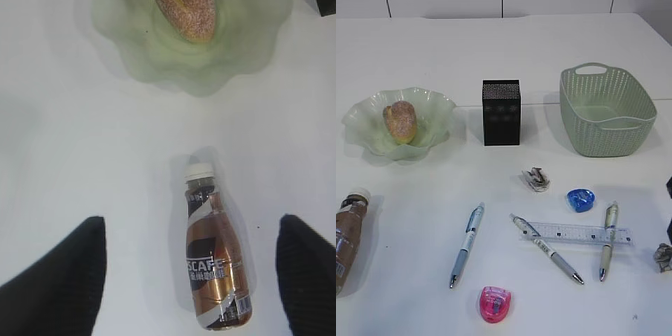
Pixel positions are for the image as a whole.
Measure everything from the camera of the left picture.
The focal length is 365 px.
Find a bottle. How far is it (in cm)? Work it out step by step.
Location: (214, 270)
Opposite edges: (186, 250), (240, 241)
Span in pixels = √((240 - 186)² + (250 - 241)²) = 55 px
Real span ≈ 5.9 cm
Depth = focal length × real span / span in pixels = 365 × 5.9 / 55 = 39.2 cm
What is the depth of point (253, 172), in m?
0.430
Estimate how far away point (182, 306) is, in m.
0.407
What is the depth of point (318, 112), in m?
0.443
